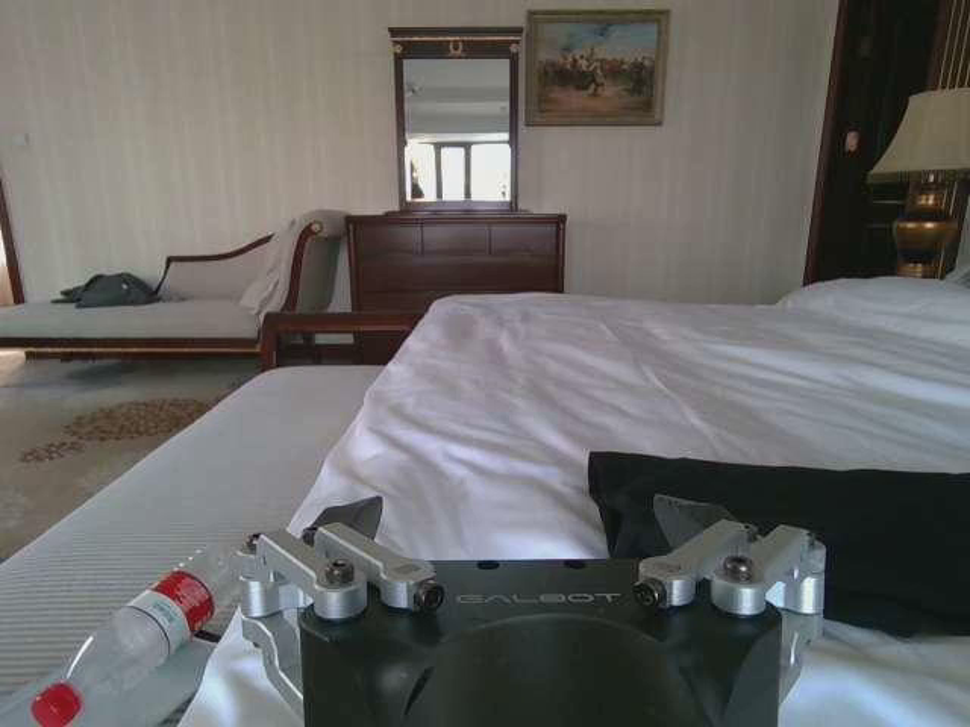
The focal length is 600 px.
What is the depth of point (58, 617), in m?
0.643
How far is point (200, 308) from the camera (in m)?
3.128
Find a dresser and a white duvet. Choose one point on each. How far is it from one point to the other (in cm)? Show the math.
Dresser: at (413, 258), depth ~ 319.6 cm
White duvet: at (473, 435), depth ~ 65.8 cm
Offset in the image plane ~ 78.1 cm
Depth offset = 319.6 - 65.8 = 253.8 cm
Total distance = sqrt(offset in the image plane**2 + depth offset**2) = sqrt(78.1**2 + 253.8**2) = 265.5 cm
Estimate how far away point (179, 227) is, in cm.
358.3
